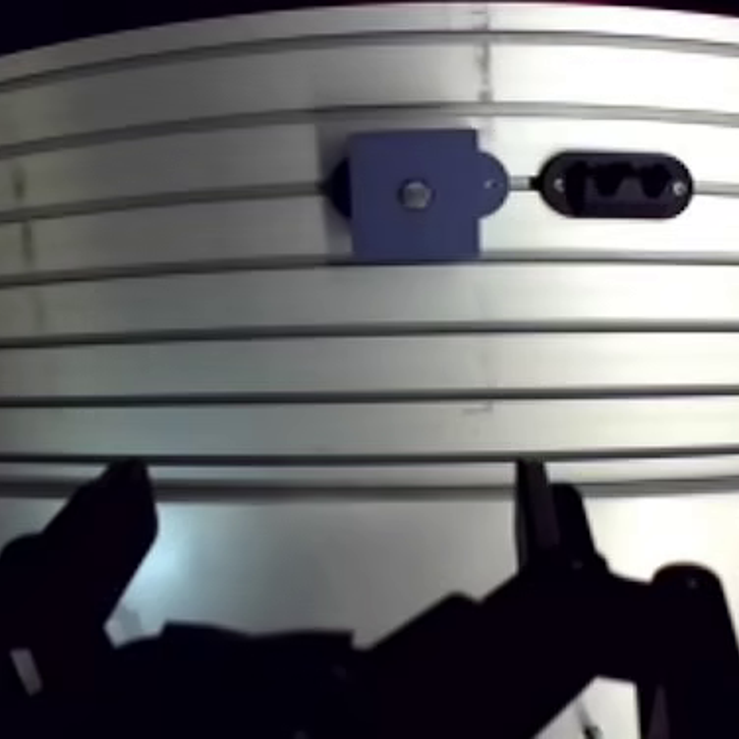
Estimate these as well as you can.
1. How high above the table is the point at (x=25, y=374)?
Its height is 0 mm.
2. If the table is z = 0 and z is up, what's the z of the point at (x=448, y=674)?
It's 433 mm up.
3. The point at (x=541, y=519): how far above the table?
Its height is 384 mm.
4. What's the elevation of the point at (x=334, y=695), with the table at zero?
It's 439 mm up.
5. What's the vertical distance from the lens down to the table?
It's 506 mm up.
